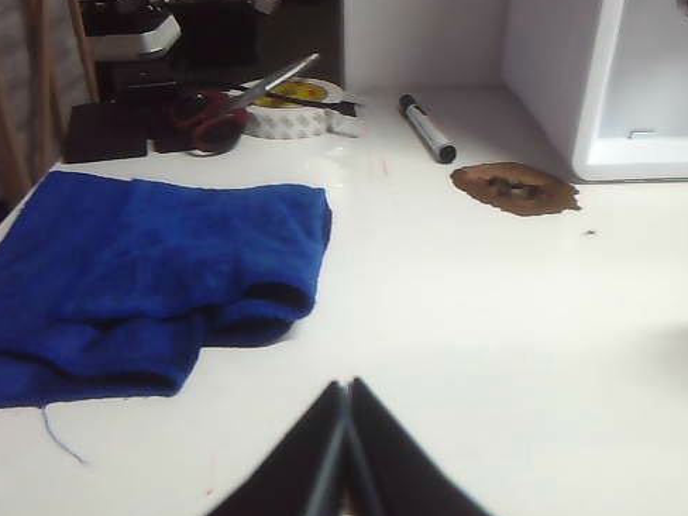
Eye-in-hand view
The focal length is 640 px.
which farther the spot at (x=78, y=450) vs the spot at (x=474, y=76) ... The spot at (x=474, y=76).
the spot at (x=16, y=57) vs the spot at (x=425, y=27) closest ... The spot at (x=425, y=27).
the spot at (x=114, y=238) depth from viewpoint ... 0.425 meters.
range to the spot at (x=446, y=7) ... 0.707 meters.
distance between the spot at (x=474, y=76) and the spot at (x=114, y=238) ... 0.485 meters.
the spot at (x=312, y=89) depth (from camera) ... 0.662 meters.
